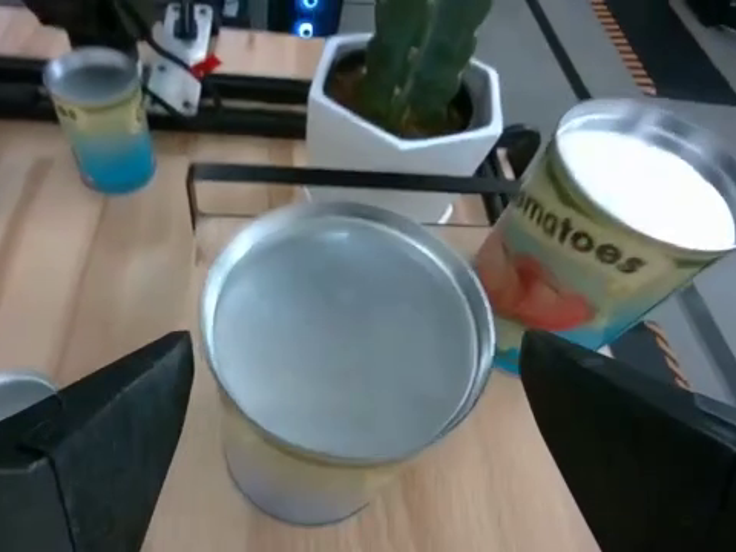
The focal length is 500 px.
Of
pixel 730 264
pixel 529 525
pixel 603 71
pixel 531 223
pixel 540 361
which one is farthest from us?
pixel 603 71

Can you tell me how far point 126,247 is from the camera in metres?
0.393

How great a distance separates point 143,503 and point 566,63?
2.523m

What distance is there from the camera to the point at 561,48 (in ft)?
7.578

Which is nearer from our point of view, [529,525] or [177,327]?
[529,525]

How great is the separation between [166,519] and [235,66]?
0.458 metres

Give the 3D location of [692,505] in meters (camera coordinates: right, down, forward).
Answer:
(0.042, 0.030, 0.070)

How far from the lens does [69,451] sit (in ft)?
0.194

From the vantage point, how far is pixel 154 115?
0.460 meters

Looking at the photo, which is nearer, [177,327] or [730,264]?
[177,327]

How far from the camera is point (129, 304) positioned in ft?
1.198

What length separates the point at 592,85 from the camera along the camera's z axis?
2171mm

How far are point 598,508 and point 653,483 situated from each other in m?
0.015

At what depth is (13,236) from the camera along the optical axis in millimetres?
377

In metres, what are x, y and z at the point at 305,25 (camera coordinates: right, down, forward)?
(-0.216, -0.860, 1.704)

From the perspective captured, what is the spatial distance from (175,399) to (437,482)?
0.153 m

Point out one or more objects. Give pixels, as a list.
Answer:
- can (341, 361)

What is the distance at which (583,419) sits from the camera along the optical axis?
3.57 inches
